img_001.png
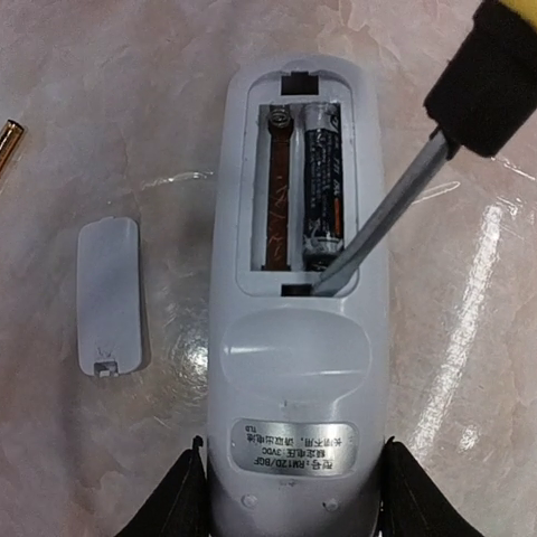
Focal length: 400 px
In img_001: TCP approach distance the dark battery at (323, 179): 3 centimeters
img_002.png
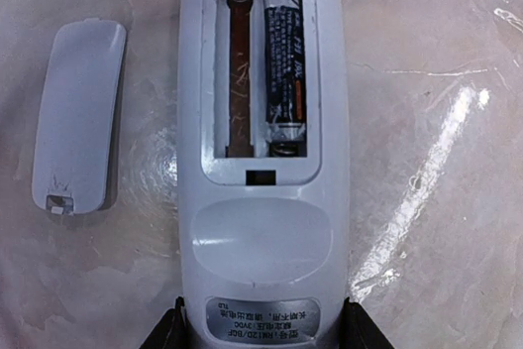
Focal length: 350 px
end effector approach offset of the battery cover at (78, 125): 3 centimeters
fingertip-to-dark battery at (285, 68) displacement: 1 centimeter to the right, 7 centimeters up, 2 centimeters forward
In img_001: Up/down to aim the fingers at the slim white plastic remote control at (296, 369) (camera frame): Up
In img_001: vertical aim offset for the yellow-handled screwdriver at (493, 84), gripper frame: 9 centimeters up
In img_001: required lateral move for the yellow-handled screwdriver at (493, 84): Right
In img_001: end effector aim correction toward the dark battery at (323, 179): 1 centimeter to the right, 7 centimeters up
